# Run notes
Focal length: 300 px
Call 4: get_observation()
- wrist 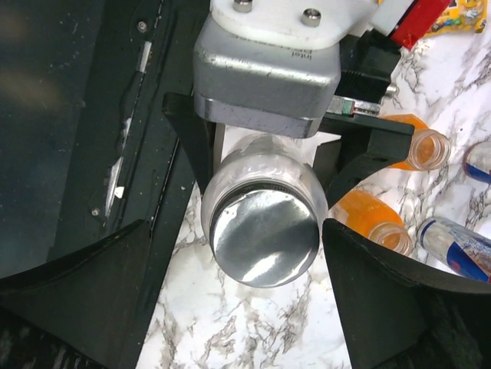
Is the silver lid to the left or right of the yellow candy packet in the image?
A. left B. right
A

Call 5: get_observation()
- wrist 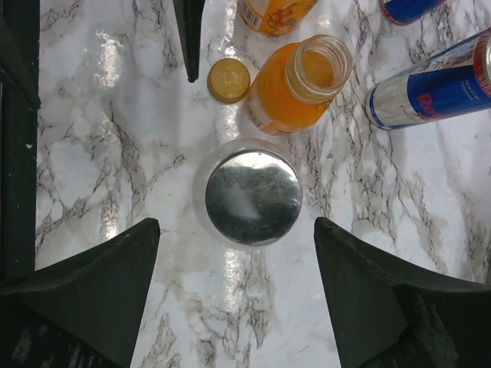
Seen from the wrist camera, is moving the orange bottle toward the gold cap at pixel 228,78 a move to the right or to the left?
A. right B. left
B

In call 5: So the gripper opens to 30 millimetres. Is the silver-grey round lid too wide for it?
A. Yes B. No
A

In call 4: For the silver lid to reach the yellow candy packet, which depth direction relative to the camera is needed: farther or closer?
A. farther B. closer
A

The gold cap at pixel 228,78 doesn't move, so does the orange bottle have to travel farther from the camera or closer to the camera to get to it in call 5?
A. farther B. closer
A

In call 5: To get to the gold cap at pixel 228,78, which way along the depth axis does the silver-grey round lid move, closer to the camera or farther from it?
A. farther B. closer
A

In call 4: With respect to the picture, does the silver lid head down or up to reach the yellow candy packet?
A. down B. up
B

